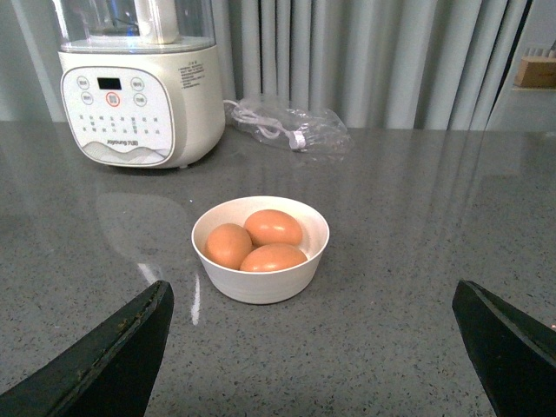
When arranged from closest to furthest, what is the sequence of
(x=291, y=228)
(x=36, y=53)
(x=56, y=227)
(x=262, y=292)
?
(x=262, y=292), (x=291, y=228), (x=56, y=227), (x=36, y=53)

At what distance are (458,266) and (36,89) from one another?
876 millimetres

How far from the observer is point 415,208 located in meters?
0.430

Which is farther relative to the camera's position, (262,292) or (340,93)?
(340,93)

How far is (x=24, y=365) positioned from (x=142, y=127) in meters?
0.310

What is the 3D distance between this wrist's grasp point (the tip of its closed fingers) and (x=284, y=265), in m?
0.171

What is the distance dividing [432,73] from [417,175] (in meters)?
0.290

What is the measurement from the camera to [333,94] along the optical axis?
2.340ft

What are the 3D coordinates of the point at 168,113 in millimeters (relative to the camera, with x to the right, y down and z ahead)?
(-142, -129, 447)

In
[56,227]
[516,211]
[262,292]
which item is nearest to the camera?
[262,292]

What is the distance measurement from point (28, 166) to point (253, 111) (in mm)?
397

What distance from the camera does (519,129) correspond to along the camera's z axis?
73.1 cm

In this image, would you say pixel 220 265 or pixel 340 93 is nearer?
pixel 220 265

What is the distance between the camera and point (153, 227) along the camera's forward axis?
1.284 ft

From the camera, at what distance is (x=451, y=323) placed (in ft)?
0.887

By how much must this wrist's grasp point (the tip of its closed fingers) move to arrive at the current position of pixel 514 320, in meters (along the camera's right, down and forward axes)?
(0.046, 0.002, -0.022)

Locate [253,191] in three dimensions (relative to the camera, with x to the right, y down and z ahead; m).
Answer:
(-0.035, -0.029, 0.470)

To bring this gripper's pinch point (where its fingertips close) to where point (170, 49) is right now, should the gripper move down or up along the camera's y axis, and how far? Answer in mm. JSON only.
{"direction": "up", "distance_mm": 229}

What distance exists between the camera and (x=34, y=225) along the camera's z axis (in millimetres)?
395

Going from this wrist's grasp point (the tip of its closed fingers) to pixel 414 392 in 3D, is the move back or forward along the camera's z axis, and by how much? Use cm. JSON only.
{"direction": "forward", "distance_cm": 12.1}

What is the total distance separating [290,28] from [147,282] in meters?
0.538

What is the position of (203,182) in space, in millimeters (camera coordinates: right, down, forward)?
(-107, -44, 494)

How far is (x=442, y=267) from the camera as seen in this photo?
0.331 m

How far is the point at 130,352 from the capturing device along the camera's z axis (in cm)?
7.9

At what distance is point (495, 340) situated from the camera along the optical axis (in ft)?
0.269

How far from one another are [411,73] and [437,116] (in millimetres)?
112

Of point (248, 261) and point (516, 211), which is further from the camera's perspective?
point (516, 211)
